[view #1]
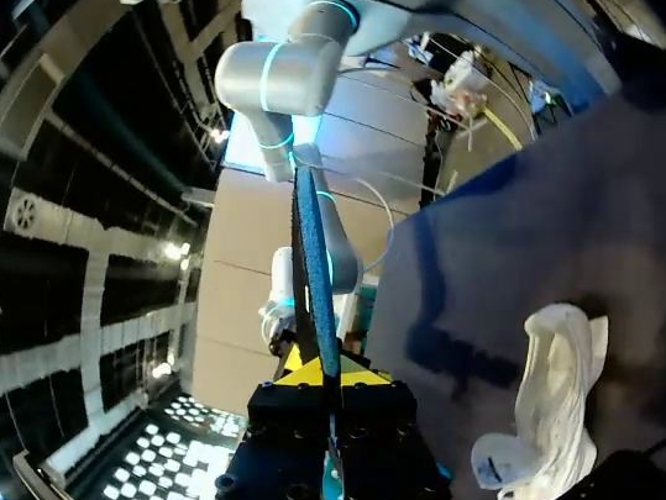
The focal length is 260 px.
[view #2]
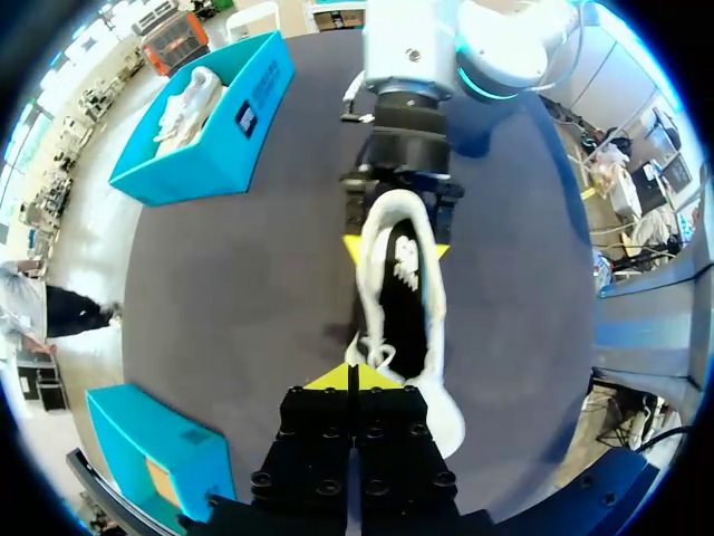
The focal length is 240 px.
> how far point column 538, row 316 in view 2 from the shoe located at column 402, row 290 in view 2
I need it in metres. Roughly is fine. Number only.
0.2
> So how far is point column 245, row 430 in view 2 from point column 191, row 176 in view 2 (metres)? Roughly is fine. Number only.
0.4
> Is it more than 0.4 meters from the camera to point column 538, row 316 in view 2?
no
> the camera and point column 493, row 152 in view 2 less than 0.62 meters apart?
yes
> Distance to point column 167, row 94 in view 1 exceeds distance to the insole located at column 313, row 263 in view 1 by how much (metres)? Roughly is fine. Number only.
4.2
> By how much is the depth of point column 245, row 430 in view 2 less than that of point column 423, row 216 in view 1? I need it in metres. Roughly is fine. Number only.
0.5
